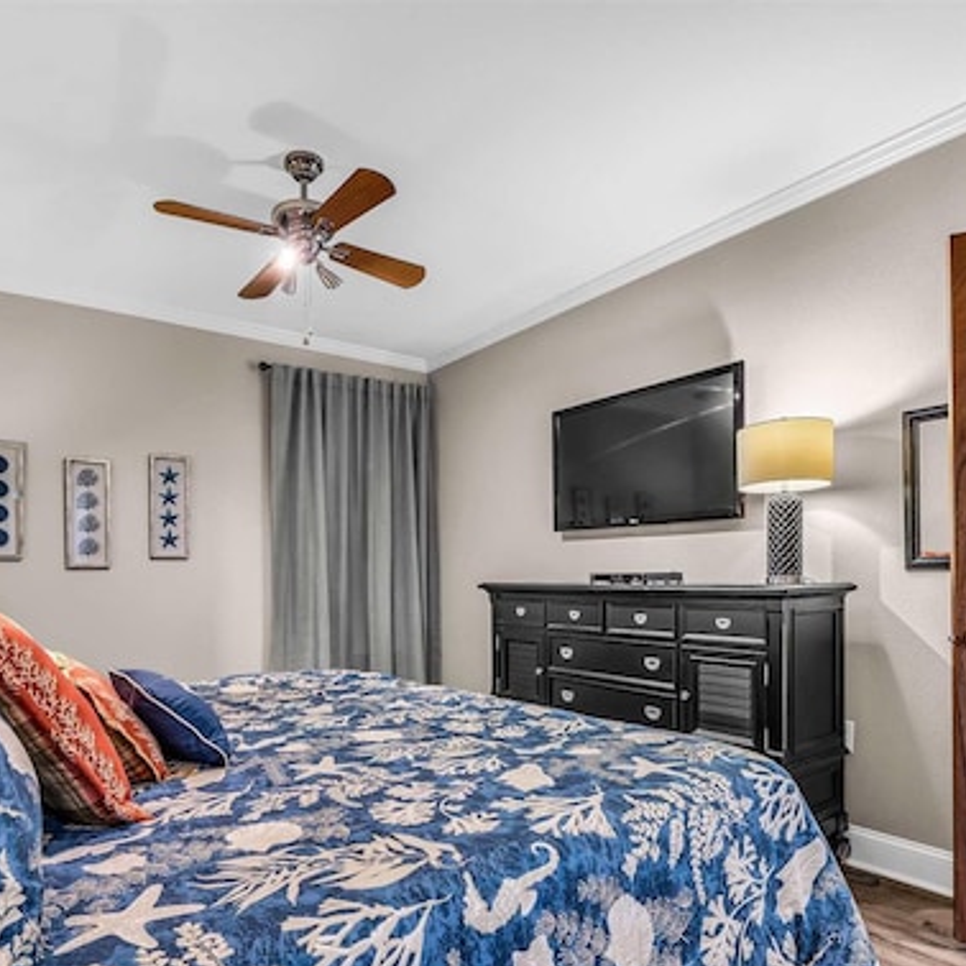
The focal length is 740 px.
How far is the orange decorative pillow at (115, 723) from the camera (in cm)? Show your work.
Opposite edges: (69, 656), (150, 784)
True size ≈ 29.9 cm
Size in the image = sqrt((150 - 69)^2 + (784 - 656)^2) = 151 px
Distance = focal length * true size / size in the image = 740 * 29.9 / 151 = 146.5 cm
